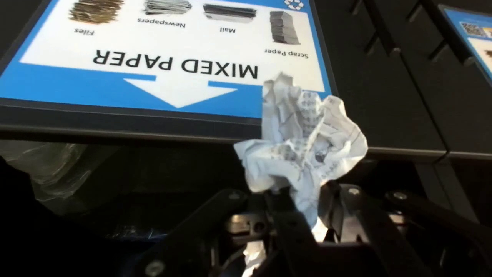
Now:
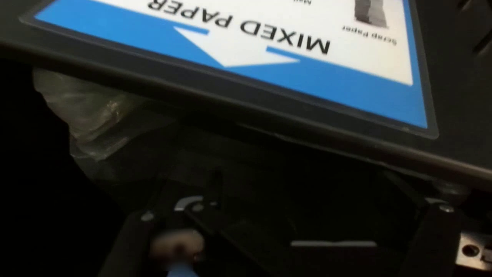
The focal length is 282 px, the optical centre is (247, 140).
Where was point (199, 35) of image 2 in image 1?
[148, 82]
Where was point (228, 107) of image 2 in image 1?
[189, 143]
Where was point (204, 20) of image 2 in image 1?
[148, 66]
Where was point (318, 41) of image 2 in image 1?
[248, 68]
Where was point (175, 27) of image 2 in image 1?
[125, 79]
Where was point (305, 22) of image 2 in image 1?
[234, 51]
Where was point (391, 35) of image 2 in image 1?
[303, 51]
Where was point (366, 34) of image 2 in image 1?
[284, 54]
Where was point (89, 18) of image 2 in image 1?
[41, 84]
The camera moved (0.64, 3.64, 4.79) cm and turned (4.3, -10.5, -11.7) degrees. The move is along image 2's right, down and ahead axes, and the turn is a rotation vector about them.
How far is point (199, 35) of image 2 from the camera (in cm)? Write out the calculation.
Match in image 1: (148, 82)
Lens distortion: small
Corrected for the turn = (148, 82) rotated by (-4.3, 10.5, 11.7) degrees = (215, 93)
Disparity in y = 93 - 35 = 58 px
Pixels from centre = 93 - 140 = -47 px
Depth = (focal length * move down - pixels from centre * move ahead) / disparity = (282 * 3.64 - (-47) * 4.79) / 58 = (1026.48 - (-225.13)) / 58 = 1251.61 / 58 = 21.6 cm
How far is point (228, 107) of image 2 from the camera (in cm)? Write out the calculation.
Match in image 1: (189, 143)
Lens distortion: small
Corrected for the turn = (189, 143) rotated by (-4.3, 10.5, 11.7) degrees = (240, 157)
Disparity in y = 157 - 107 = 50 px
Pixels from centre = 157 - 140 = 17 px
Depth = (focal length * move down - pixels from centre * move ahead) / disparity = (282 * 3.64 - 17 * 4.79) / 50 = (1026.48 - 81.43) / 50 = 945.05 / 50 = 18.9 cm
